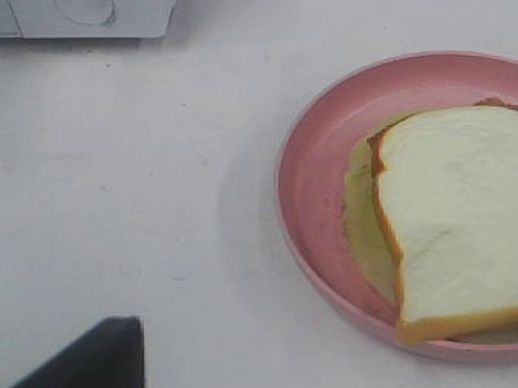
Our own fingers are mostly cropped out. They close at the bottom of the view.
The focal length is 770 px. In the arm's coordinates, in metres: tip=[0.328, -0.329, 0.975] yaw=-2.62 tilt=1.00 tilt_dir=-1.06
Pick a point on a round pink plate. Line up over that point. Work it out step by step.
Round pink plate: pixel (317, 232)
Going straight down, the gripper lands: below the image
Offset right in the image: about -0.018 m
Offset up in the image: about 0.180 m
Image right, in the arm's axes = (cos(yaw), sin(yaw)) = (cos(-2.62), sin(-2.62)) = (-0.867, -0.498)
Image up, in the arm's axes = (-sin(yaw), cos(yaw)) = (0.498, -0.867)
Move = offset right * image right + offset up * image up = -0.018 * (-0.867, -0.498) + 0.180 * (0.498, -0.867) = (0.105, -0.147) m
Target = tip + move = (0.328, -0.329) + (0.105, -0.147) = (0.433, -0.476) m
Distance to move = sqrt(0.105^2 + (-0.147)^2) = 0.181 m
Lined up to begin with (within 0.02 m)? 0.181 >= 0.02, so no
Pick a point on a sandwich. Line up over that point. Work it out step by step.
Sandwich: pixel (487, 218)
Going straight down, the gripper lands: below the image
Offset right in the image: about 0.067 m
Offset up in the image: about 0.160 m
Image right, in the arm's axes = (cos(yaw), sin(yaw)) = (cos(-2.62), sin(-2.62)) = (-0.867, -0.498)
Image up, in the arm's axes = (-sin(yaw), cos(yaw)) = (0.498, -0.867)
Move = offset right * image right + offset up * image up = 0.067 * (-0.867, -0.498) + 0.160 * (0.498, -0.867) = (0.022, -0.172) m
Target = tip + move = (0.328, -0.329) + (0.022, -0.172) = (0.350, -0.501) m
Distance to move = sqrt(0.022^2 + (-0.172)^2) = 0.173 m
Lined up to begin with (within 0.02 m)? 0.173 >= 0.02, so no
